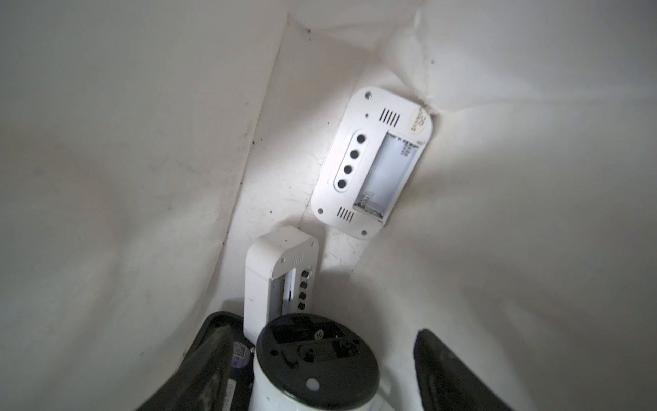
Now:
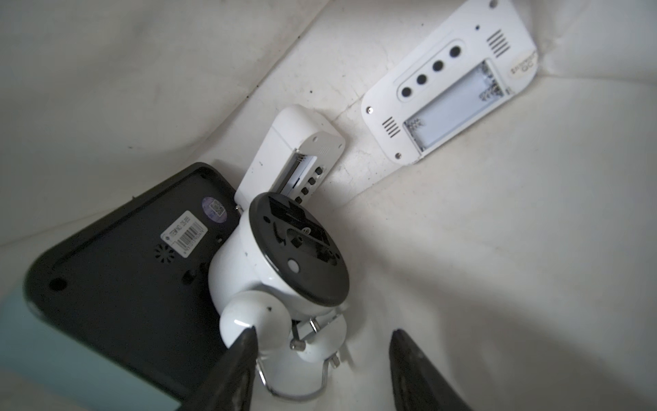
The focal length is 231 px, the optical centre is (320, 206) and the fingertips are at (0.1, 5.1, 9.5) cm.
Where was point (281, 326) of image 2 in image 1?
out of view
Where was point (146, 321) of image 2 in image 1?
out of view
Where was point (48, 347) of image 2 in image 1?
out of view
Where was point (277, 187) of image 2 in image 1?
[274, 312]
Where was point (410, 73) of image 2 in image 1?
[336, 169]
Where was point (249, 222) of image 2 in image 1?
[259, 365]
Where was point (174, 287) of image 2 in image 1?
out of view
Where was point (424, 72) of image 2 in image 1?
[346, 163]
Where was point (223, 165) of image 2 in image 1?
[231, 302]
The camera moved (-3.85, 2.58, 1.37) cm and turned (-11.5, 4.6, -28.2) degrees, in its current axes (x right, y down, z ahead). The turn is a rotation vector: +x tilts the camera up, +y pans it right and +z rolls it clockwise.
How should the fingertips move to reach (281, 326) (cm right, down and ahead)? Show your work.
Match in image 1: out of view, so can't triangulate
Estimated depth ≈ 11.0 cm
Right of the camera ≈ -1.8 cm
Down from the camera ≈ 5.3 cm
Offset = (right, down, depth) - fingertips = (-1.8, 5.3, 11.0) - (0.1, 5.1, 9.5) = (-1.9, 0.2, 1.5) cm
Between the fingers? maybe
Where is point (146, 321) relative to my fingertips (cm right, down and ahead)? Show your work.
Match in image 1: out of view, so can't triangulate
Estimated depth ≈ 10.8 cm
Right of the camera ≈ -8.2 cm
Down from the camera ≈ 5.0 cm
Offset = (right, down, depth) - fingertips = (-8.2, 5.0, 10.8) - (0.1, 5.1, 9.5) = (-8.3, -0.1, 1.3) cm
Between the fingers? no
